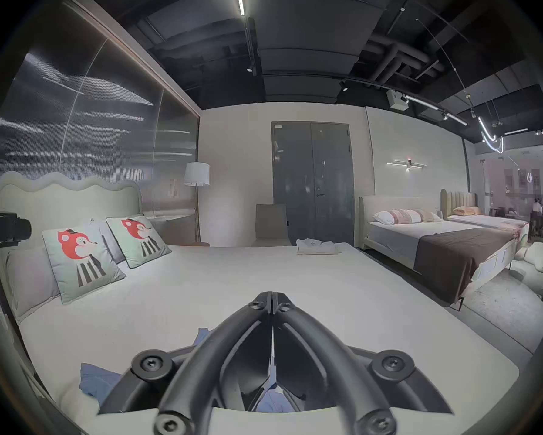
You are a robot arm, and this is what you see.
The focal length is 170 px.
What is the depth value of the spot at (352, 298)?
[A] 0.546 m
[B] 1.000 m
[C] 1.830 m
A
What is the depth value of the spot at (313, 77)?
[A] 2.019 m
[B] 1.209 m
A
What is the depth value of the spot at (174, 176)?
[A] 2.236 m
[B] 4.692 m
A
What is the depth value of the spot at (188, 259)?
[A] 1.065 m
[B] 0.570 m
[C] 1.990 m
A
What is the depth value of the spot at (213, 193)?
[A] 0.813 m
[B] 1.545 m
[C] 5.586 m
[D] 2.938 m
D
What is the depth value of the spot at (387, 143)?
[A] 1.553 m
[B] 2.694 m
B
